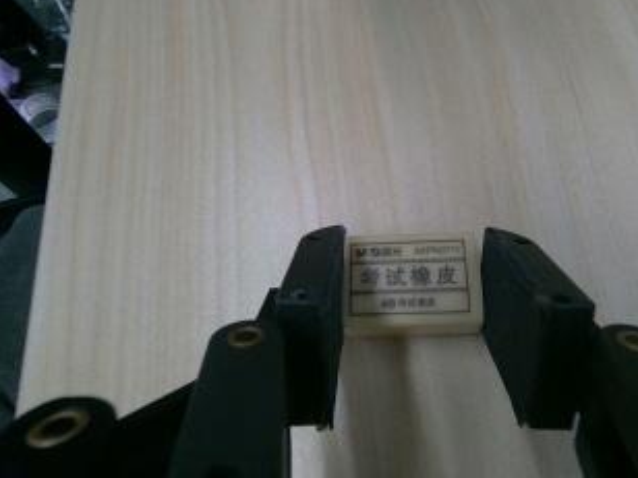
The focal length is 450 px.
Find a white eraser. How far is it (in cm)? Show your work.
Position in the image: (413, 274)
Edges: (412, 236), (412, 334)
Size in the image = 334 − 236 = 98 px
Real size ≈ 2.3 cm
Depth = focal length × real size ÷ size in the image = 450 × 2.3 ÷ 98 = 10.6 cm
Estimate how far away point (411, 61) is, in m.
0.143
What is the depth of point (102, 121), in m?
0.147
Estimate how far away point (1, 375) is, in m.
0.207
